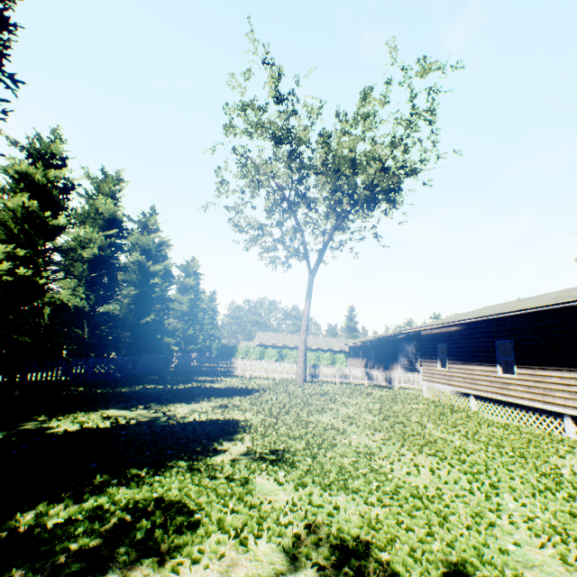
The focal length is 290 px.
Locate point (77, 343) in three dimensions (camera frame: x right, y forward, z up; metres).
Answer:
(-11.01, 15.09, -2.85)

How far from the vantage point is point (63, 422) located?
7.10 meters

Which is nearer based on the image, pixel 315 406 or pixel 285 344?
pixel 315 406

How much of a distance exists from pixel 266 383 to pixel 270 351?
30.1 m

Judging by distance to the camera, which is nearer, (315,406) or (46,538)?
(46,538)

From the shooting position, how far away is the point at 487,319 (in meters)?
13.6

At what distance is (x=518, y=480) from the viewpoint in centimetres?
589

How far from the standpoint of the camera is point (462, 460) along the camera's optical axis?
6.69 m

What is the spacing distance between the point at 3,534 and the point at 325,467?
4664 millimetres

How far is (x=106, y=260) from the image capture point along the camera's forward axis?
16.2m

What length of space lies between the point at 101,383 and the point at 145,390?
2.56 m

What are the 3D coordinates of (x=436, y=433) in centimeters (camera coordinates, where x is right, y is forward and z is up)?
(484, 941, -472)

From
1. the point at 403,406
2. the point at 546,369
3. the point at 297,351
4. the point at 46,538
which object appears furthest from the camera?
the point at 297,351

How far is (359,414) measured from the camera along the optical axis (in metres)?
11.3

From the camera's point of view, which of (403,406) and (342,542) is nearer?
(342,542)

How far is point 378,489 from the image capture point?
487 cm

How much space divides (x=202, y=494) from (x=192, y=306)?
34.9m

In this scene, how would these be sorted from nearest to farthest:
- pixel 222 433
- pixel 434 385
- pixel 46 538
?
pixel 46 538 → pixel 222 433 → pixel 434 385

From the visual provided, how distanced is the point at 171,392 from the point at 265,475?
8.85 metres

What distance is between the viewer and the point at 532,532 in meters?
4.03

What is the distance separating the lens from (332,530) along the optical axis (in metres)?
3.71

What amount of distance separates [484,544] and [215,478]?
12.6ft

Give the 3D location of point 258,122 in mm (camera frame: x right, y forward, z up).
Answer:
(-2405, 22969, 13243)
